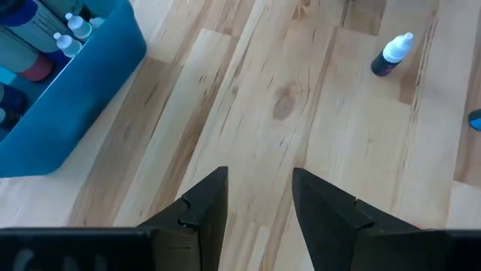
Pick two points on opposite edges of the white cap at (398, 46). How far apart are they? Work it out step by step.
True span ≈ 1.7 cm
Opposite edges: (392, 40), (406, 54)
Span in the image = √((406 − 392)² + (54 − 40)²) = 20 px
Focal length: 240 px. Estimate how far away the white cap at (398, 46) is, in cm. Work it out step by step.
Distance = focal length × true span ÷ span in the image = 240 × 1.7 ÷ 20 = 20.4 cm
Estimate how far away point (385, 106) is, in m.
0.23
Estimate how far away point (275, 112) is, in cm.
23.0
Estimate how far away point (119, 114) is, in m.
0.24
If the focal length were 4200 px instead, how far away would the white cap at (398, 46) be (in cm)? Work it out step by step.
Distance = focal length × true span ÷ span in the image = 4200 × 1.7 ÷ 20 = 357.0 cm
